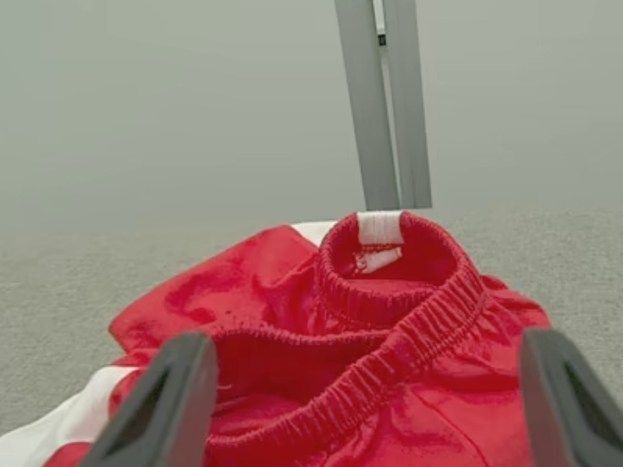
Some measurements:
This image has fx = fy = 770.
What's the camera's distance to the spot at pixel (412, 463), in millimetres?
Roughly 239 mm.

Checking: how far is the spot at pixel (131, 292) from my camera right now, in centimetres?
Roughly 45.4 cm.

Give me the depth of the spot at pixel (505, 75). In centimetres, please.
Roughly 77.1 cm.

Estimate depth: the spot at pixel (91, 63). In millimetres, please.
Roughly 884 mm.

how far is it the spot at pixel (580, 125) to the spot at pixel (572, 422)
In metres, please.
Roughly 0.738 m.

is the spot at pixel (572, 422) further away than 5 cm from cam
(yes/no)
Yes.

